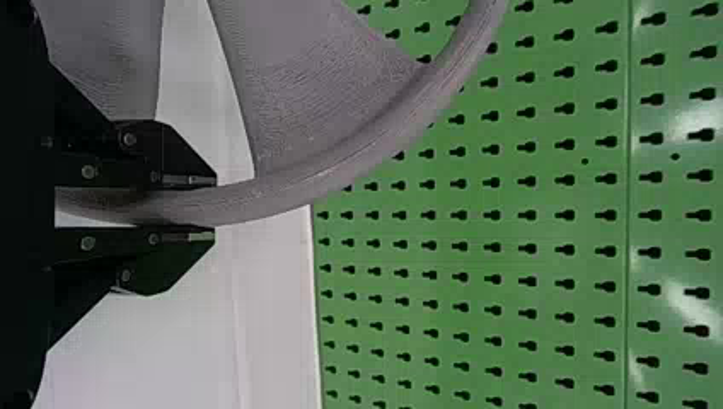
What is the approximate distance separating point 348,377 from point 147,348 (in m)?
0.393

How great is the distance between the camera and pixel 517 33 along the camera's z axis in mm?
526

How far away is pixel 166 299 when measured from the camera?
1.382ft

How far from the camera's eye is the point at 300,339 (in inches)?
26.19

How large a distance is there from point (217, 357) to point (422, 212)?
14.52 inches

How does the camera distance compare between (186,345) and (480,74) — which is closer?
(186,345)

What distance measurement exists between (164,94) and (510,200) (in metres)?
0.480

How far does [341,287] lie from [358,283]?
36mm

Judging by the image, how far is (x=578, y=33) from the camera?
19.47 inches

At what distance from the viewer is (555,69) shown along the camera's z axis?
0.510m

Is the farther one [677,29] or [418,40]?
[418,40]

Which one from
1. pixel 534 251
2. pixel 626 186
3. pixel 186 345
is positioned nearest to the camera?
pixel 186 345

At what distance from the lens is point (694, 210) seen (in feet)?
1.504

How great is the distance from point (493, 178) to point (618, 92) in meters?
0.192

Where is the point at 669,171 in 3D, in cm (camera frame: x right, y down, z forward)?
(39.2, -4.7, 46.6)

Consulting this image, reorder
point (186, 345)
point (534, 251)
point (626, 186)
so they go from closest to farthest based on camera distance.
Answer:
point (186, 345), point (626, 186), point (534, 251)

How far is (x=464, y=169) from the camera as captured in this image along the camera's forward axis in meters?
0.573

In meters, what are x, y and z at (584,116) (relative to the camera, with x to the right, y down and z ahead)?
(0.302, -0.125, 0.500)

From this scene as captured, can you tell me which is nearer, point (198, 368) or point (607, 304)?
point (198, 368)

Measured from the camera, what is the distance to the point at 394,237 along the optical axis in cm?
63.1

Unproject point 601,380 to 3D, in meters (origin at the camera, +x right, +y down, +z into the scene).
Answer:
(0.338, 0.246, 0.517)

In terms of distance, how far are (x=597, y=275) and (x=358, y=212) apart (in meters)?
0.375

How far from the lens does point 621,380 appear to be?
506mm
